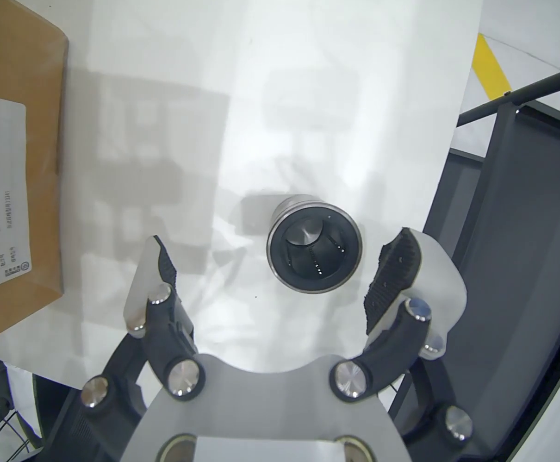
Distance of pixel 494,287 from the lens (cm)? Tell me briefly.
Along the camera's viewing axis, pixel 494,287 is 39.0 cm out.
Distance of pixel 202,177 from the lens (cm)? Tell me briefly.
Along the camera's viewing axis, pixel 202,177 is 17.7 cm out.
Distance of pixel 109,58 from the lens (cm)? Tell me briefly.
Along the camera's viewing axis, pixel 109,58 is 15.8 cm out.
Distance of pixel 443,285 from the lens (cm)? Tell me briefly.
Along the camera's viewing axis, pixel 443,285 is 7.7 cm out.
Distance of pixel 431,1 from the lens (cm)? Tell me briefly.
Along the camera's viewing axis, pixel 431,1 is 14.4 cm out.
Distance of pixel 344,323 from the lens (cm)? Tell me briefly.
Along the camera's viewing axis, pixel 344,323 is 20.3 cm out.
